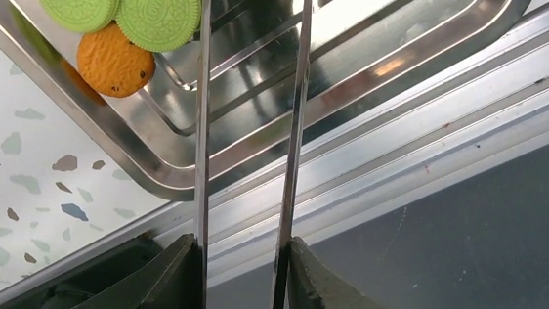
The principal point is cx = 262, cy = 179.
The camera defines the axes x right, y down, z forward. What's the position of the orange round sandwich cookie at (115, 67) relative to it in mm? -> (-82, -63, 213)
